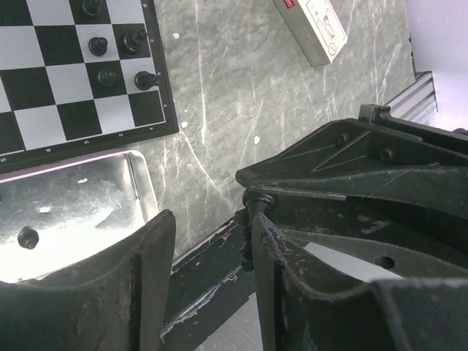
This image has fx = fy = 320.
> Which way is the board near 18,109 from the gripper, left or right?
Should be left.
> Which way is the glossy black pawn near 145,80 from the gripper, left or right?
Should be left.
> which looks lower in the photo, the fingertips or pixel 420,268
In the photo, pixel 420,268 appears lower than the fingertips.
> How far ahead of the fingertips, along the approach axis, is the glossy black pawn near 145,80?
About 18.3 cm.
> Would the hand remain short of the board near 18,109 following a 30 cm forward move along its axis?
No.
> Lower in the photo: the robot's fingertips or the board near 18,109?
The robot's fingertips are lower in the photo.
